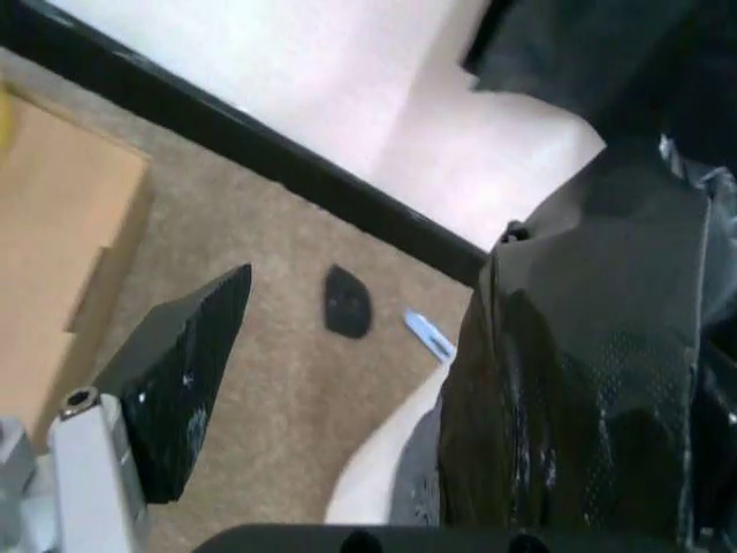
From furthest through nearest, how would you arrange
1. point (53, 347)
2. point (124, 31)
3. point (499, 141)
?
point (499, 141), point (124, 31), point (53, 347)

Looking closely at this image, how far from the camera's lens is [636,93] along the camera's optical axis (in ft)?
1.010

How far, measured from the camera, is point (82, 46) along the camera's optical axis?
0.320m

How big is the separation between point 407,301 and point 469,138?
0.532 feet

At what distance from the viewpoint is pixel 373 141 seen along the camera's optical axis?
0.382 metres

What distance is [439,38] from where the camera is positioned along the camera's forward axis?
308mm

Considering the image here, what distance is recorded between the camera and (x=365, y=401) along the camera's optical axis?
0.389 m

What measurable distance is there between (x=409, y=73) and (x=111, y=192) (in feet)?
0.815

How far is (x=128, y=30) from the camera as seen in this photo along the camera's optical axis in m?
0.314

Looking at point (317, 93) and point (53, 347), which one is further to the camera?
point (317, 93)

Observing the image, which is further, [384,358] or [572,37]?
[384,358]

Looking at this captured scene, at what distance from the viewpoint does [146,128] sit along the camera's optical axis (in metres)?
0.358

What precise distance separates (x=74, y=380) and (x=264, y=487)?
0.495 feet

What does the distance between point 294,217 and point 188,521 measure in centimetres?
24.1

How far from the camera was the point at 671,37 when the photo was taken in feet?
0.916

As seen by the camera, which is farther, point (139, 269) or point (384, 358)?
point (384, 358)

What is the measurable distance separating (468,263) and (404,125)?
190 mm

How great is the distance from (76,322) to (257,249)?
0.167 metres

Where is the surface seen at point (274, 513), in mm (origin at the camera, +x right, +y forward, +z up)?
(-76, 310, -144)

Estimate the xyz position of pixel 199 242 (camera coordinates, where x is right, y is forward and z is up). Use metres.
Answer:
(-0.157, 0.353, 0.027)

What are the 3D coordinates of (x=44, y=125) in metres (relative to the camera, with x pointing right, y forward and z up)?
(-0.225, 0.259, 0.082)

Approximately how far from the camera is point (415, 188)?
0.427 metres

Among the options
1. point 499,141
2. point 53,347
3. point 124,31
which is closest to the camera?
point 53,347
